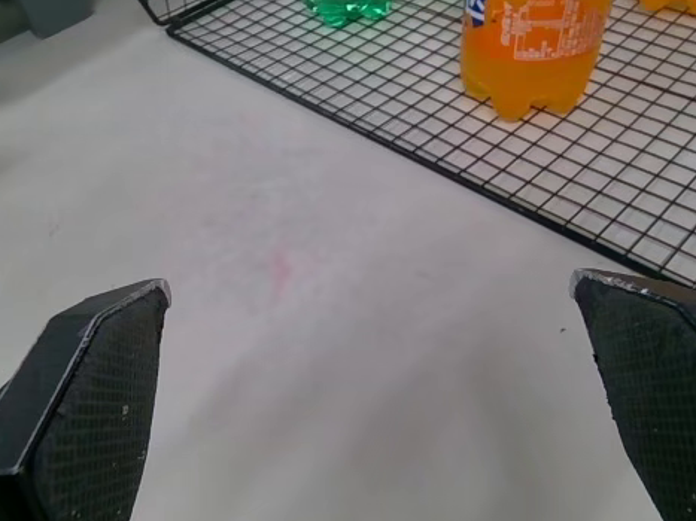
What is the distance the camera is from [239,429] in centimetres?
18.5

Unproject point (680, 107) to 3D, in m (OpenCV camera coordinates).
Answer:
(0.157, -0.072, 0.286)

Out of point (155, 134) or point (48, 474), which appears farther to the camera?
point (155, 134)

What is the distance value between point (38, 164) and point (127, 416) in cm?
25.6

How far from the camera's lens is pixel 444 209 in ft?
0.818

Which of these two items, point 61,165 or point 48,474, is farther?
point 61,165

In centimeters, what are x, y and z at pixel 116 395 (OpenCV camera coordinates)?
(-3.1, 1.8, 7.6)

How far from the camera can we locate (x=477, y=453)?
174 millimetres

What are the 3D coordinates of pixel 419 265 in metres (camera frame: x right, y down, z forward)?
(0.027, 0.002, 0.228)

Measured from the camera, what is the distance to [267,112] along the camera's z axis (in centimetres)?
30.9

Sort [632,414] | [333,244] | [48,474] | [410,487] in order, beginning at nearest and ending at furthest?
[48,474]
[632,414]
[410,487]
[333,244]

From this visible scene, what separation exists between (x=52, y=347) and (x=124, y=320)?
12mm

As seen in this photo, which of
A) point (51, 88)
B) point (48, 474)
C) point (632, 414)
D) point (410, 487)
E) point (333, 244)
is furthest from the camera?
point (51, 88)

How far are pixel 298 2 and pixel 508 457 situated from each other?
33.0 cm

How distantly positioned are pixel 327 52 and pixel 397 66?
0.148 feet

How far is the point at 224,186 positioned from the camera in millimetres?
269

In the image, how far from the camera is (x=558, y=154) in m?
0.268

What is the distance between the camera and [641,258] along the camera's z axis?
0.223m

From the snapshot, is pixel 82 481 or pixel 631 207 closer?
pixel 82 481

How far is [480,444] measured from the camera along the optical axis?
17.6 centimetres

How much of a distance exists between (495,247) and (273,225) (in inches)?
3.58

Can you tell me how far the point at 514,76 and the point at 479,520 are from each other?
18.6 centimetres

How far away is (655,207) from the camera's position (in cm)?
24.2
